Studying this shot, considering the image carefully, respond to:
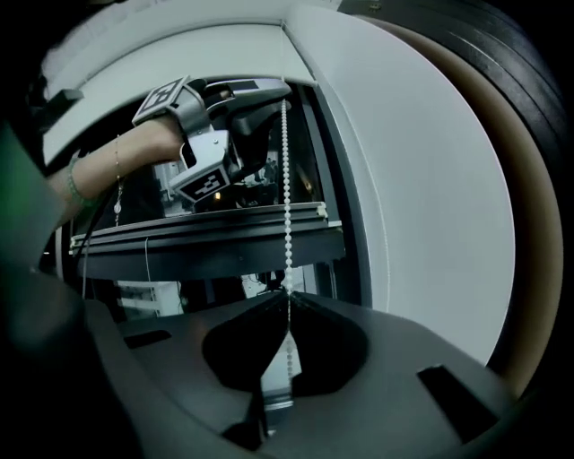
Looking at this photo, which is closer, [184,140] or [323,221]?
[184,140]

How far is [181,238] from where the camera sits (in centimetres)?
21.1

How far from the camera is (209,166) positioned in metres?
0.10

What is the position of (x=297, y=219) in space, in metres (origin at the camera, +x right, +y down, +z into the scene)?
(0.017, -0.016, 0.267)

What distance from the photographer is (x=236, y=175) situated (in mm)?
165

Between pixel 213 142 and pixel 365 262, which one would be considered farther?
pixel 365 262

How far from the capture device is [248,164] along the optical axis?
0.540ft

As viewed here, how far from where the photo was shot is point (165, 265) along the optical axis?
0.20 metres

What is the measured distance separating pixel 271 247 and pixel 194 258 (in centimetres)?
14.6

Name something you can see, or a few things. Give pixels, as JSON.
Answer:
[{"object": "chain", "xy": [286, 179]}, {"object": "dark window frame rail", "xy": [207, 238]}]

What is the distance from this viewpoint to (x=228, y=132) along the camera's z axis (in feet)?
0.36

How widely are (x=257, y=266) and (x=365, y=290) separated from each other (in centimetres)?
22.2

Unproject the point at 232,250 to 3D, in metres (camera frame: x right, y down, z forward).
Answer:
(-0.102, 0.043, 0.234)

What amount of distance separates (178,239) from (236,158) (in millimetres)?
183

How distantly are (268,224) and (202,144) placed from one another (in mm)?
173

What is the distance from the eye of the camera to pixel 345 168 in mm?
270

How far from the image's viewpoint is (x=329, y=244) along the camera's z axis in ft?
0.91
